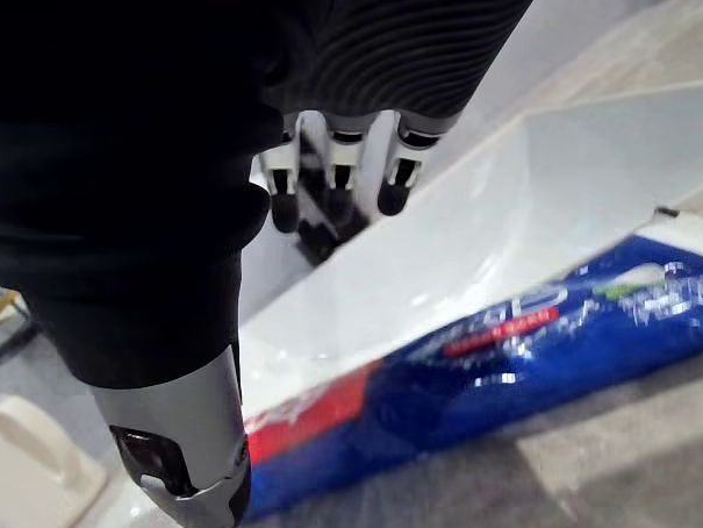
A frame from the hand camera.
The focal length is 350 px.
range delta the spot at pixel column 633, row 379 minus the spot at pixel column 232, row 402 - 0.03 m
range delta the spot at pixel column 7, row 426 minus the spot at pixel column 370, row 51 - 0.22 m
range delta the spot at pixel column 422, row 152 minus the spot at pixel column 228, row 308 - 0.06 m
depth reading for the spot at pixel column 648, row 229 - 0.13 m
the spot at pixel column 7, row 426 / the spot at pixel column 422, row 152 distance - 0.40 m
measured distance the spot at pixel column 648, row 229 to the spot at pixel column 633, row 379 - 0.06 m
